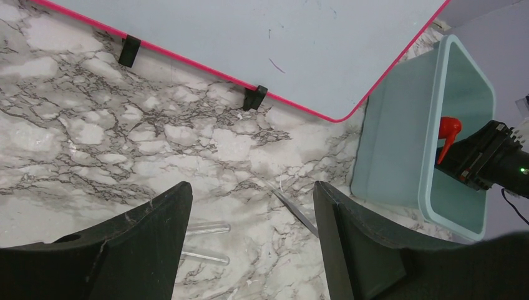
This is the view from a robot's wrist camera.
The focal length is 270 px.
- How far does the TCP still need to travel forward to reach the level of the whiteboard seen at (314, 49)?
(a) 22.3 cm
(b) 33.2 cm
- a
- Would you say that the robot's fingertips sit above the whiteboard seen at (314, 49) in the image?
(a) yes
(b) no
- b
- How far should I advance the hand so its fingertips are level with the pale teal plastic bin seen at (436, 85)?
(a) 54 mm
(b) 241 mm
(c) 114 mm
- b
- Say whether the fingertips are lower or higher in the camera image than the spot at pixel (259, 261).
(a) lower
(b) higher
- b
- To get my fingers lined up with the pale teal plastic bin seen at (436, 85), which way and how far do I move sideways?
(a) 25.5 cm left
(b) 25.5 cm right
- b
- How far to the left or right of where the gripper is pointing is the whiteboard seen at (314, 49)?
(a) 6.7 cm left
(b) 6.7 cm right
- b
